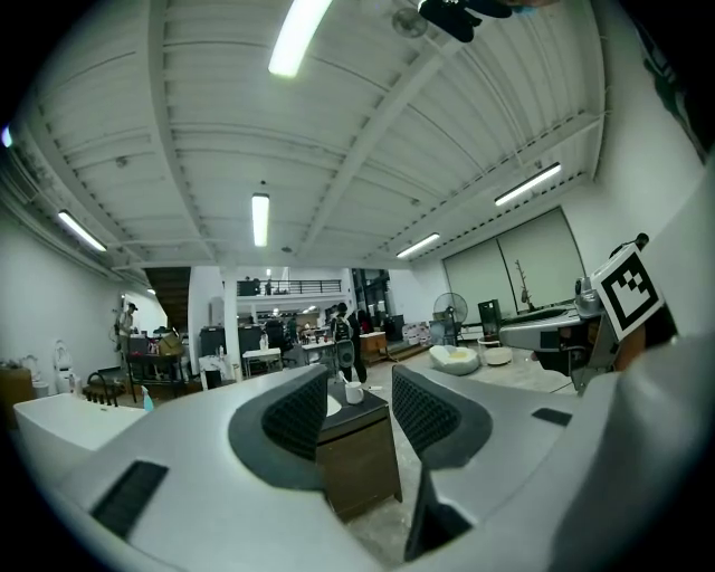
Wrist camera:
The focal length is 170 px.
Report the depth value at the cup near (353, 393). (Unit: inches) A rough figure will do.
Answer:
29
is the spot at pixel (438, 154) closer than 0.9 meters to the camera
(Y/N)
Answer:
N
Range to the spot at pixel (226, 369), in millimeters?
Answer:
2213
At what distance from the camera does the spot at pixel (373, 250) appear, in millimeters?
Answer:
4386
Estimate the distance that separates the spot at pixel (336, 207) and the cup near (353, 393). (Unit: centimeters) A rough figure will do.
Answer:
246
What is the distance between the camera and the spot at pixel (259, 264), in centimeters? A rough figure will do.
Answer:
345
